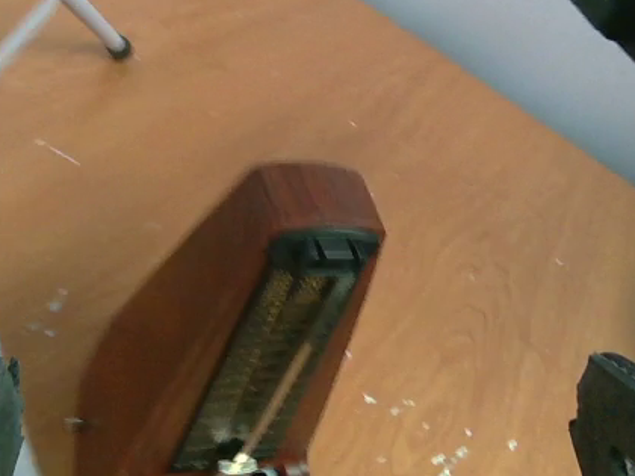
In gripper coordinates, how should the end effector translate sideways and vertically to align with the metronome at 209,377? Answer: left by 2.8 cm, then down by 7.0 cm
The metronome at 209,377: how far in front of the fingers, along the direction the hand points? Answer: 7.6 cm
